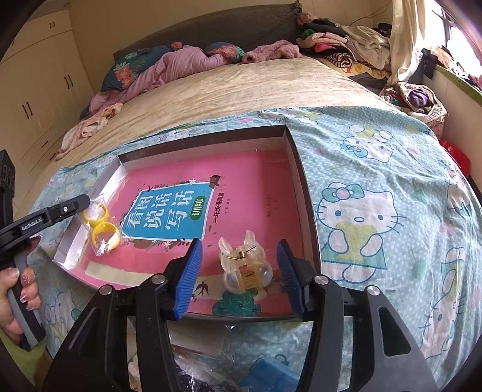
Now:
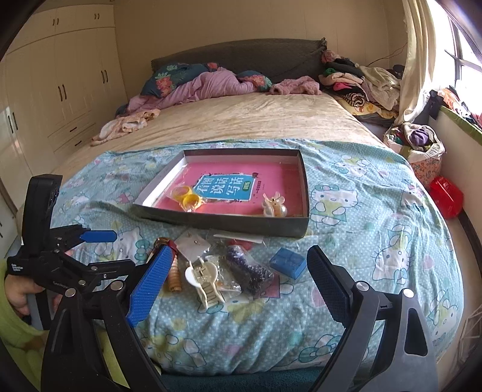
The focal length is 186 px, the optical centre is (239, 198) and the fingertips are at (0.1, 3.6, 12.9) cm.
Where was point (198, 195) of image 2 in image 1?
[126, 233]
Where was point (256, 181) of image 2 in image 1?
[214, 196]
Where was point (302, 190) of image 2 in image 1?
[301, 206]
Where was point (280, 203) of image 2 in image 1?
[255, 258]
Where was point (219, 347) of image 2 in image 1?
out of view
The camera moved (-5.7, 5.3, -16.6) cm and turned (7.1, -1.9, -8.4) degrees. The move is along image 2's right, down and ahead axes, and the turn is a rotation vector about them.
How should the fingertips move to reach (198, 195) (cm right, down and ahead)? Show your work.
In image 1: (126, 233)
Lens distortion: too large to triangulate
Depth by eye ~ 34.9 cm
Right of the camera = (x - centre x) * depth / focal length = (198 - 239) * 34.9 / 186 = -7.7 cm
Down from the camera = (y - centre y) * depth / focal length = (195 - 198) * 34.9 / 186 = -0.6 cm
Offset = (right, down, depth) - fingertips = (-7.7, -0.6, 34.9) - (0.1, 3.6, 12.9) = (-7.8, -4.2, 22.0) cm
Is that point where the fingertips would close? no
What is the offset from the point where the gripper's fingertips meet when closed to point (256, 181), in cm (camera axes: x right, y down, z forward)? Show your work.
In image 1: (214, 196)
Lens distortion: small
With the camera's turn undone = (214, 196) rotated by (-7.1, 1.9, 8.4) degrees = (219, 216)
Disparity in x = 219 - 256 = -37 px
Pixels from centre = 219 - 239 = -20 px
Depth = (focal length * move right - pixels from centre * move ahead) / disparity = (186 * (-5.7) - (-20) * (-16.6)) / (-37) = (-1060.2 - 332) / (-37) = -1392.2 / (-37) = 37.6 cm
Right of the camera = (x - centre x) * depth / focal length = (256 - 239) * 37.6 / 186 = 3.4 cm
Down from the camera = (y - centre y) * depth / focal length = (181 - 198) * 37.6 / 186 = -3.4 cm
Offset = (right, down, depth) - fingertips = (3.4, -3.4, 37.6) - (0.1, 3.6, 12.9) = (3.3, -7.0, 24.7) cm
Is that point where the fingertips would close? no
